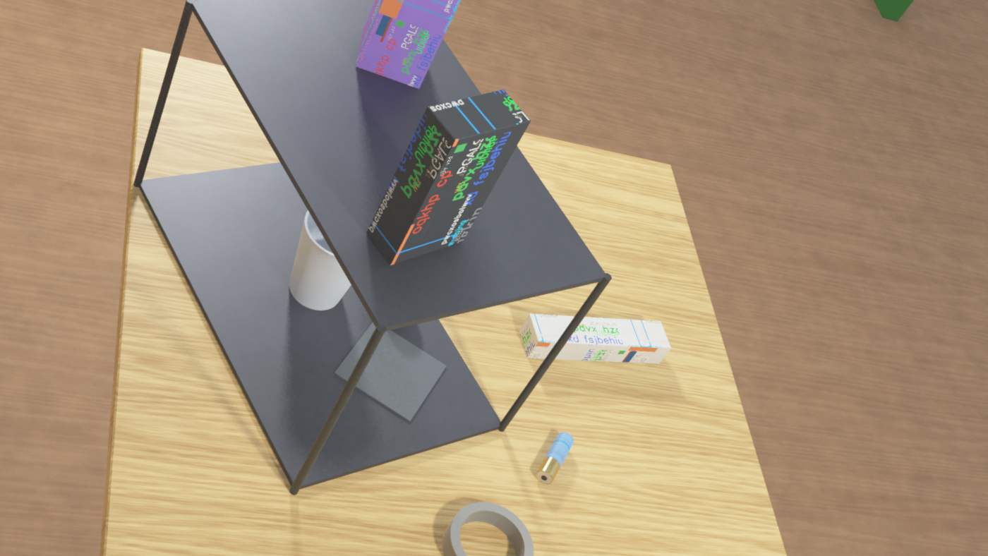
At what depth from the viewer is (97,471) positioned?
7.175ft

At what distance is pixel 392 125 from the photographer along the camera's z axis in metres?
1.369

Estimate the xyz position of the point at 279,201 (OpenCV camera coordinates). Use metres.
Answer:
(-0.268, -0.096, 1.630)

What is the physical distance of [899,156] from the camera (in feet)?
12.751

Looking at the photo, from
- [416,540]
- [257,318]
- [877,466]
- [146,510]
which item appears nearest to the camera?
[146,510]

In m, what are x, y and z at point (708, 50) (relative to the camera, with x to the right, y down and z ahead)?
(0.636, -0.673, 3.848)

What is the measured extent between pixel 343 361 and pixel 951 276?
2528mm

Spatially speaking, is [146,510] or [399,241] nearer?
[399,241]

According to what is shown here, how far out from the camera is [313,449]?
131.3 cm

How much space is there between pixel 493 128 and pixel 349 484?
1.528ft

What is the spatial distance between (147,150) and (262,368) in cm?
29.7

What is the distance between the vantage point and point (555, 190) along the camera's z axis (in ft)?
6.138

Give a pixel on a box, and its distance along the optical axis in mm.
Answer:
(447, 174), 1161 mm

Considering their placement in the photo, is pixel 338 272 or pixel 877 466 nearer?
pixel 338 272

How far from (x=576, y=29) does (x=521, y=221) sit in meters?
2.385

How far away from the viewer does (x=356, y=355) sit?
1.516 meters

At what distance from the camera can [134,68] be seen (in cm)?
284.5

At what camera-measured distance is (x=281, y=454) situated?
54.74 inches
